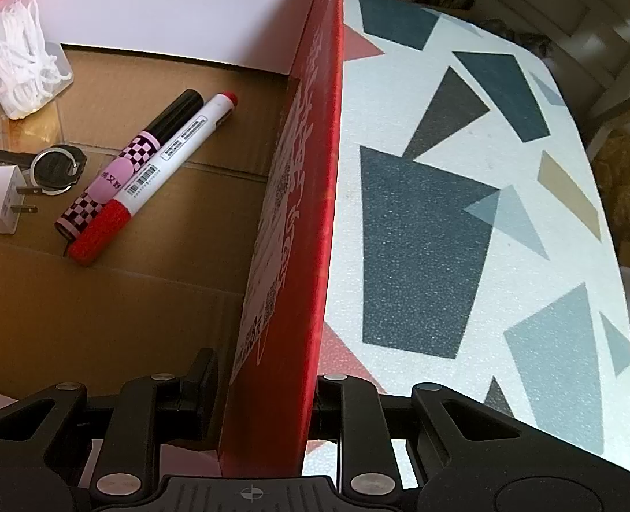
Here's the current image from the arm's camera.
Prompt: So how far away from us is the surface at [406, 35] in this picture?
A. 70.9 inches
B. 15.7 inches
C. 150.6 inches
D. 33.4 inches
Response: B

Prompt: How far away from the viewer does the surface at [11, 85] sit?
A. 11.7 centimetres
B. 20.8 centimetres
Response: B

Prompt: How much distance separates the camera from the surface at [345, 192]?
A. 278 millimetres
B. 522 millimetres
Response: A

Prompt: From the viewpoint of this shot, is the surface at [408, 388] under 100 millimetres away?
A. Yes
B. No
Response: B

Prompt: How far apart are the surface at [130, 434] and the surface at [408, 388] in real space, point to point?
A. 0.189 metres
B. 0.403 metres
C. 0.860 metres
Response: A

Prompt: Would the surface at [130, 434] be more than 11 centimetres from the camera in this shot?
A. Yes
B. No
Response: B

